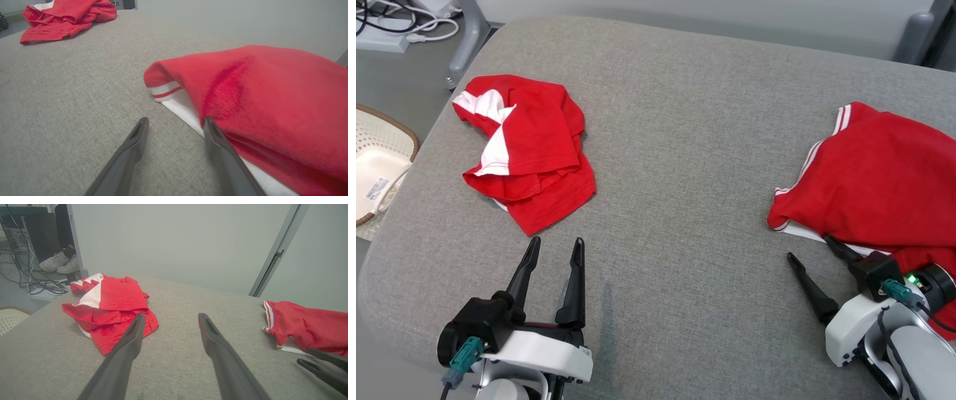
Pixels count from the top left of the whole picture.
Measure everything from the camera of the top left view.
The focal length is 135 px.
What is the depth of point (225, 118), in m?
0.097
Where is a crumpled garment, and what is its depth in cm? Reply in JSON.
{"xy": [68, 16], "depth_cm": 23.3}
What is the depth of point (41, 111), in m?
0.122
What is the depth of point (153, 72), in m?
0.109
